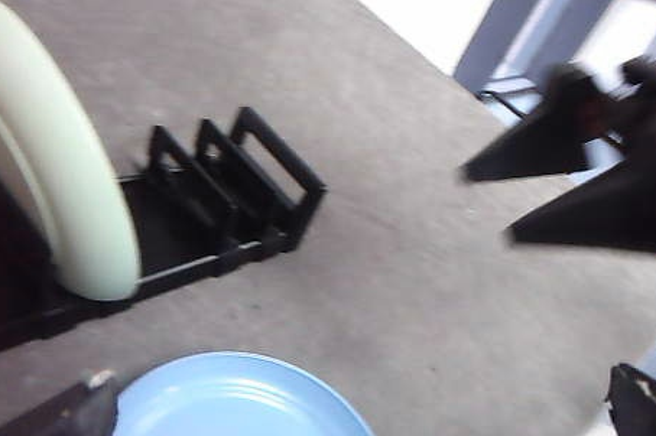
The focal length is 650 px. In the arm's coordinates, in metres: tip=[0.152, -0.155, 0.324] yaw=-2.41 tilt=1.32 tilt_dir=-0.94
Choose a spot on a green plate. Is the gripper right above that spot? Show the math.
Green plate: at (44, 143)
Spot straight below the gripper: below the picture
Error right in the picture ≈ -0.127 m
Error up in the picture ≈ 0.212 m
Picture right, in the arm's axes = (cos(yaw), sin(yaw)) = (cos(-2.41), sin(-2.41)) = (-0.744, -0.668)
Picture up, in the arm's axes = (-sin(yaw), cos(yaw)) = (0.668, -0.744)
Move = error right × picture right + error up × picture up = -0.127 × (-0.744, -0.668) + 0.212 × (0.668, -0.744) = (0.236, -0.073) m
New position = tip + move = (0.152, -0.155) + (0.236, -0.073) = (0.388, -0.228) m
Distance to move = √(0.236² + (-0.073)²) = 0.247 m
Lined up (within 0.02 m)? 0.247 ≥ 0.02, so no
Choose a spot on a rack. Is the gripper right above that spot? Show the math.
Rack: at (217, 192)
Spot straight below the gripper: below the picture
Error right in the picture ≈ -0.040 m
Error up in the picture ≈ 0.356 m
Picture right, in the arm's axes = (cos(yaw), sin(yaw)) = (cos(-2.41), sin(-2.41)) = (-0.744, -0.668)
Picture up, in the arm's axes = (-sin(yaw), cos(yaw)) = (0.668, -0.744)
Move = error right × picture right + error up × picture up = -0.040 × (-0.744, -0.668) + 0.356 × (0.668, -0.744) = (0.268, -0.238) m
New position = tip + move = (0.152, -0.155) + (0.268, -0.238) = (0.420, -0.393) m
Distance to move = √(0.268² + (-0.238)²) = 0.358 m
Lined up (within 0.02 m)? 0.358 ≥ 0.02, so no
